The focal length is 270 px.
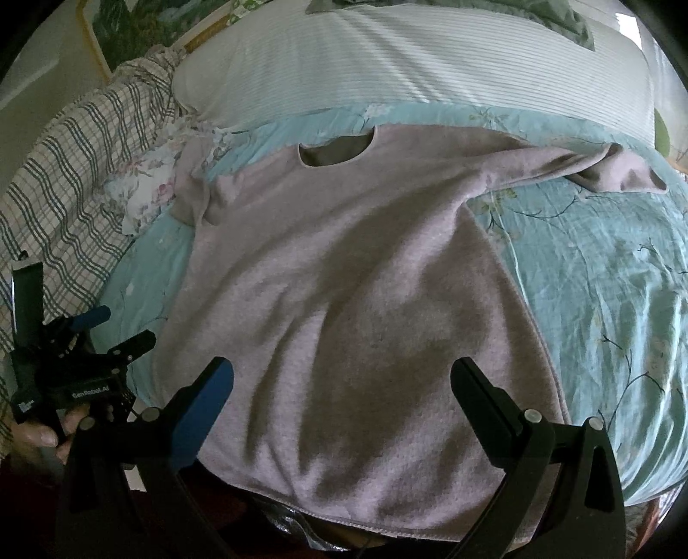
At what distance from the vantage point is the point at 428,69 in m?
0.39

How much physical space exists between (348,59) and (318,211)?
1.324ft

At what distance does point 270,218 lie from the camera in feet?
1.09

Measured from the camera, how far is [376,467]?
135 millimetres

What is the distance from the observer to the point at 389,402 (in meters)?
0.17

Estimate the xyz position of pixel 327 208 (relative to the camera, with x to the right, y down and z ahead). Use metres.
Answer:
(-0.014, -0.096, 0.327)

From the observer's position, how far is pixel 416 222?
10.58 inches

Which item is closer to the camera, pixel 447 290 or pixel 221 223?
pixel 447 290

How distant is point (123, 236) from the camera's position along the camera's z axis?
517 mm

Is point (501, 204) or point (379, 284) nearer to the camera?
point (379, 284)

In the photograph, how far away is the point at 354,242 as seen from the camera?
0.940ft

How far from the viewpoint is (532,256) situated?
0.22 meters

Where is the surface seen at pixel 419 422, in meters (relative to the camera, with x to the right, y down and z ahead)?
(0.052, 0.090, 0.148)

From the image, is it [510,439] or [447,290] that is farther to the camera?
[447,290]

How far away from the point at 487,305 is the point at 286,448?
0.623 ft

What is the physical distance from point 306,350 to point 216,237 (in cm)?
23.9

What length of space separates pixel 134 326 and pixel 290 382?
0.34 m

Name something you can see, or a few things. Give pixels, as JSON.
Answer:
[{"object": "blue floral sheet", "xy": [602, 280]}]
